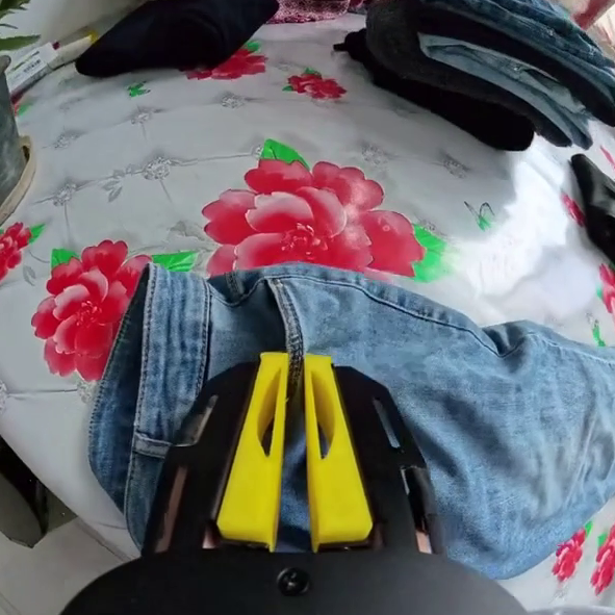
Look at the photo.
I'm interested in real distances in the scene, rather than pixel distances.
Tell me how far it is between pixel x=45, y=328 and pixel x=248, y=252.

21.3 centimetres.

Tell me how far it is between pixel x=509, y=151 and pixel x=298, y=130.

39.3 centimetres.

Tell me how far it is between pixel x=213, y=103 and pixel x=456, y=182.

34.4 centimetres.

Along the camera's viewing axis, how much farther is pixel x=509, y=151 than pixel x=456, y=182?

7.5 centimetres.

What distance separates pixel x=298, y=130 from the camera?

34.0 centimetres.

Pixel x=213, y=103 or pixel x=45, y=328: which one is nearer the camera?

Pixel x=45, y=328.

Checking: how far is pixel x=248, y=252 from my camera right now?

26.8 centimetres.

